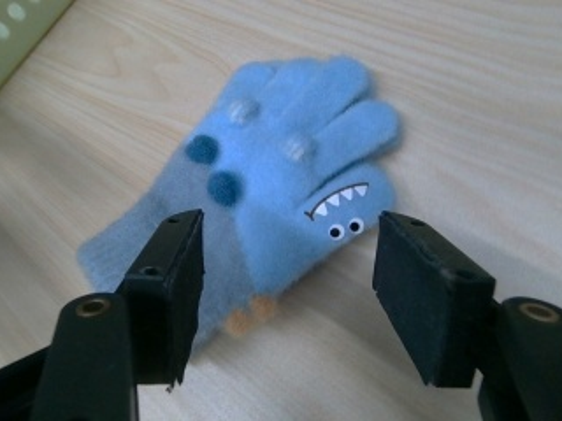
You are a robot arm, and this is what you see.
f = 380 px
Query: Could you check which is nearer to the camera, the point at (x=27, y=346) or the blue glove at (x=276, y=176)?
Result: blue glove at (x=276, y=176)
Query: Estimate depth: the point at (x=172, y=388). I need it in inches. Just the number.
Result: 5.6
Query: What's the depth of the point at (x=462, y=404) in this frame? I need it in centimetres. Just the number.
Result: 11.3
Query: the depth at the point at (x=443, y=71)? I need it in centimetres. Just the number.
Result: 16.1
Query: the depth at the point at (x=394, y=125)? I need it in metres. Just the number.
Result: 0.148
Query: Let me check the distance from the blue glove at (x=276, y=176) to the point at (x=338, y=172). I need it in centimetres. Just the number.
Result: 2.3
